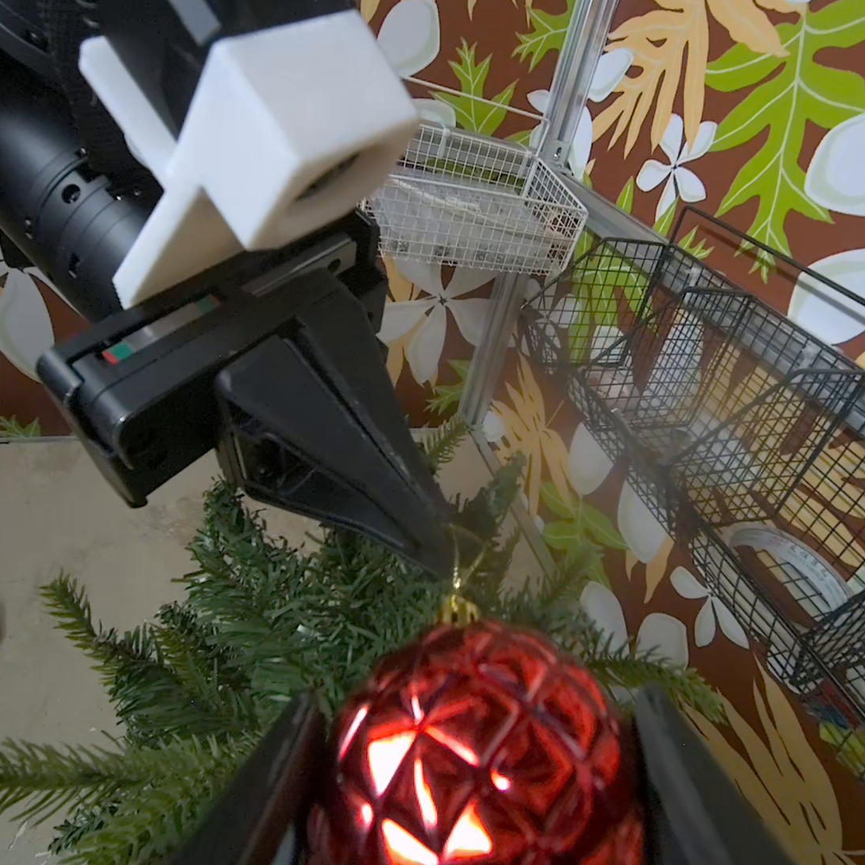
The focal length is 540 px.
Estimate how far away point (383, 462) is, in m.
0.148
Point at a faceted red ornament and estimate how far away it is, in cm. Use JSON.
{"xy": [483, 797], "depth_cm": 7.0}
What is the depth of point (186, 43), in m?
0.079
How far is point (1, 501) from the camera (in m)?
0.570
